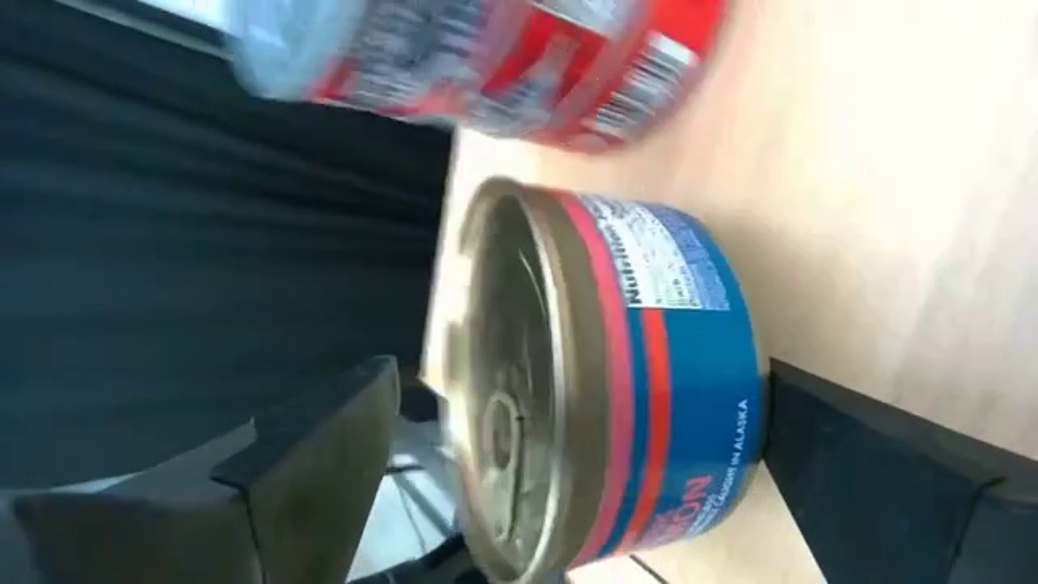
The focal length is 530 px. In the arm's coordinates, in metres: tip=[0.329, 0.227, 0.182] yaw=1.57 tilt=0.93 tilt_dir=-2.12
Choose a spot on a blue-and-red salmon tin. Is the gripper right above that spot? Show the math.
Blue-and-red salmon tin: pixel (609, 382)
Spot straight below the gripper: (572, 387)
Error right in the picture ≈ 0.025 m
Error up in the picture ≈ 0.004 m
Picture right, in the arm's axes = (cos(yaw), sin(yaw)) = (cos(1.57), sin(1.57)) = (0.001, 1.000)
Picture up, in the arm's axes = (-sin(yaw), cos(yaw)) = (-1.000, 0.001)
Move = error right × picture right + error up × picture up = 0.025 × (0.001, 1.000) + 0.004 × (-1.000, 0.001) = (-0.004, 0.025) m
New position = tip + move = (0.329, 0.227) + (-0.004, 0.025) = (0.325, 0.252) m
Distance to move = √((-0.004)² + 0.025²) = 0.025 m
Lined up (within 0.02 m)? 0.025 ≥ 0.02, so no
